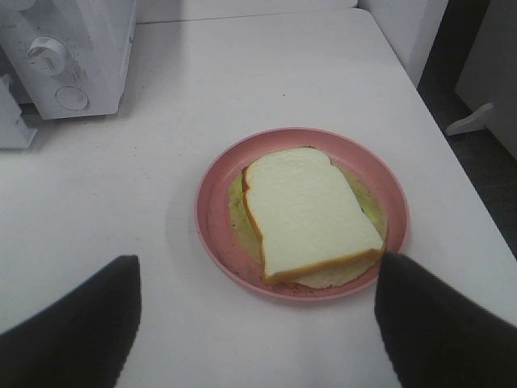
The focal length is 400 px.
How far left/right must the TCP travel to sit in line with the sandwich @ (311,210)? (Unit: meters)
right 0.054 m

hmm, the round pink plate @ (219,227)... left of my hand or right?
left

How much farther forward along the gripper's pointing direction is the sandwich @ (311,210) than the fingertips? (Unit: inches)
9.3 in

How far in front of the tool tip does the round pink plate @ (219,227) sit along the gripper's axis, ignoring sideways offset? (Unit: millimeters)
264 mm

